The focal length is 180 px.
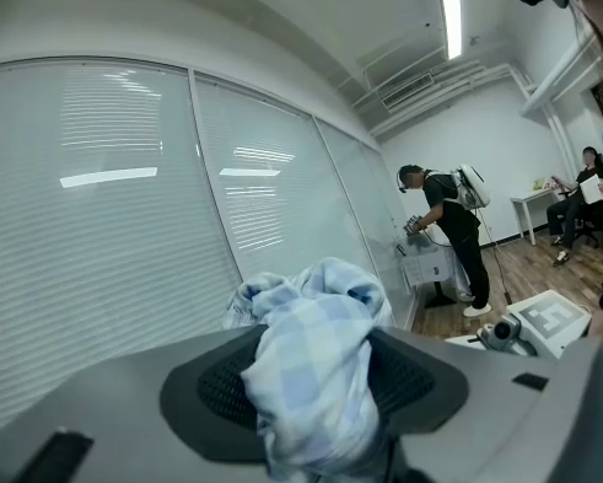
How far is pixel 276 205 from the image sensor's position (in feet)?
2.90

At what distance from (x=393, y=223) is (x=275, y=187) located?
5.935 ft

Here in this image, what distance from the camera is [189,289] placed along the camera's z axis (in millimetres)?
533

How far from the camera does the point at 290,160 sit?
1064 mm

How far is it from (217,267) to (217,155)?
0.47 m

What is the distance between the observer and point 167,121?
57.4 cm

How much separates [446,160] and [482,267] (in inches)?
78.84

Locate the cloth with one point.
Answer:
[313, 359]

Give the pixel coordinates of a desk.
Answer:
[534,194]

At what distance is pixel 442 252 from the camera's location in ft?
5.16

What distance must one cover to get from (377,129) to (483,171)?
1861 millimetres

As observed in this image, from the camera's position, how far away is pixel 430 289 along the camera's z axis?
87.67 inches

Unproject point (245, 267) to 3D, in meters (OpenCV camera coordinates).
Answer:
(-0.210, 0.096, 0.675)

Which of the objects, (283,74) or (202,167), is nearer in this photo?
(202,167)

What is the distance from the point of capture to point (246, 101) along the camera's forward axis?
3.060 ft

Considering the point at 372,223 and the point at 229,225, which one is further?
the point at 372,223

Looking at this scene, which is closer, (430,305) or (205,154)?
(205,154)

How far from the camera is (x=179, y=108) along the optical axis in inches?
24.41

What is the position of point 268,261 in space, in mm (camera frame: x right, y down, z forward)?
(-138, 82, 764)
